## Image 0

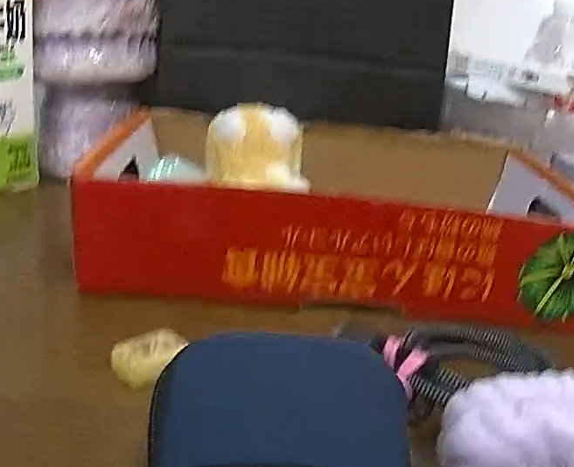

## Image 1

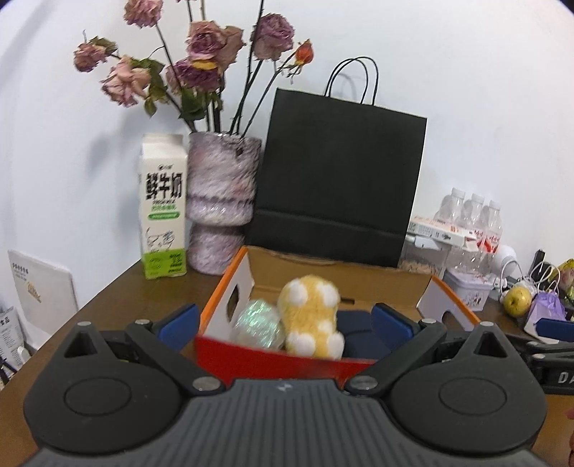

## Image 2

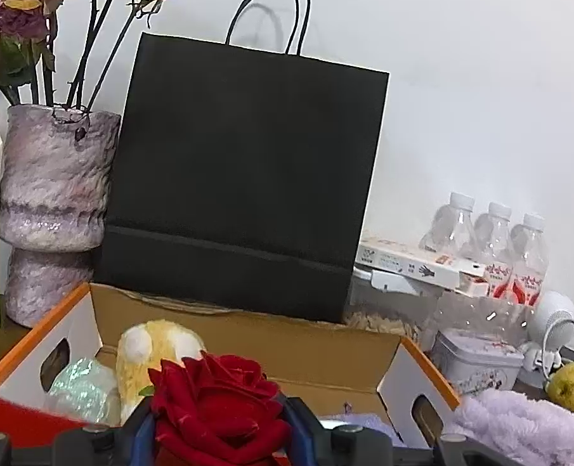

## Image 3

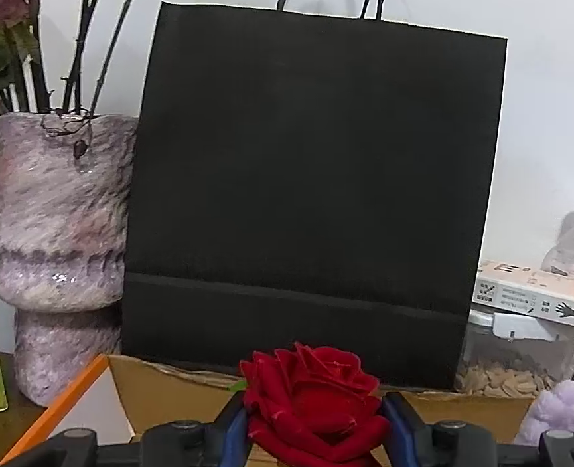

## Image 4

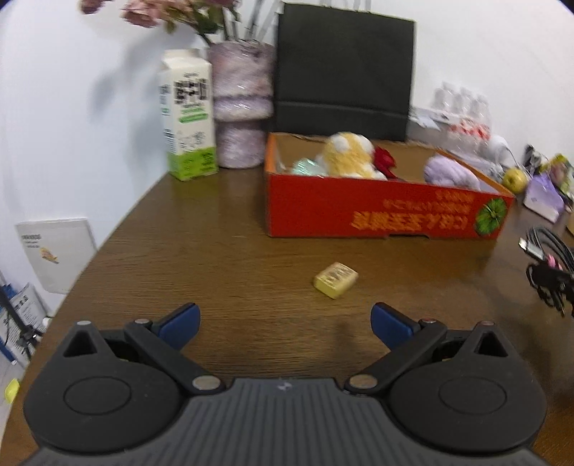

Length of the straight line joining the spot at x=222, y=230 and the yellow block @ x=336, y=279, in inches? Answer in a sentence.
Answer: The real-world distance between the spot at x=222, y=230 and the yellow block @ x=336, y=279 is approximately 5.8 inches.
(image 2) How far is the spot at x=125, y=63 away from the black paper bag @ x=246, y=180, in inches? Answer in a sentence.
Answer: Taking depth into account, the spot at x=125, y=63 and the black paper bag @ x=246, y=180 are 9.0 inches apart.
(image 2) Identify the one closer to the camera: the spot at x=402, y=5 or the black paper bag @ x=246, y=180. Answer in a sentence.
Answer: Of the spot at x=402, y=5 and the black paper bag @ x=246, y=180, the one in front from the camera's view is the black paper bag @ x=246, y=180.
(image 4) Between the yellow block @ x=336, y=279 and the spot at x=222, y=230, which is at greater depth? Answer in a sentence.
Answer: From the camera's viewpoint, the farther of the yellow block @ x=336, y=279 and the spot at x=222, y=230 is the spot at x=222, y=230.
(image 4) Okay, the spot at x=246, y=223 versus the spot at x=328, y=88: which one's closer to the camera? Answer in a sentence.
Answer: Of the spot at x=328, y=88 and the spot at x=246, y=223, the one nearer the lens is the spot at x=246, y=223.
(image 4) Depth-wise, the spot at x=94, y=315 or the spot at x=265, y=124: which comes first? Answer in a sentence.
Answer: Of the spot at x=265, y=124 and the spot at x=94, y=315, the one nearer the lens is the spot at x=94, y=315.
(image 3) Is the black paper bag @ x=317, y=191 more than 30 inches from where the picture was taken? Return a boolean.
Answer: False
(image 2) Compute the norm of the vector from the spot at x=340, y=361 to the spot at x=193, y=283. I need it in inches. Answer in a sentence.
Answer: Measured in 3D, the distance from the spot at x=340, y=361 to the spot at x=193, y=283 is 6.6 inches.
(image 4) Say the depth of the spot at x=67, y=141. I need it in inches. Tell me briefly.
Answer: The depth at the spot at x=67, y=141 is 19.9 inches.
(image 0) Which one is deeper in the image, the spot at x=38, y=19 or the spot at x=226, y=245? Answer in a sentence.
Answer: Of the pair the spot at x=226, y=245 and the spot at x=38, y=19, the one farther out is the spot at x=38, y=19.
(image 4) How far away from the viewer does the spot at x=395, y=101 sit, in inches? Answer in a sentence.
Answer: The camera is separated from the spot at x=395, y=101 by 16.3 inches.
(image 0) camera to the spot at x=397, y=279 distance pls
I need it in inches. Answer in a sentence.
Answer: From the look of it, the spot at x=397, y=279 is 14.2 inches from the camera.
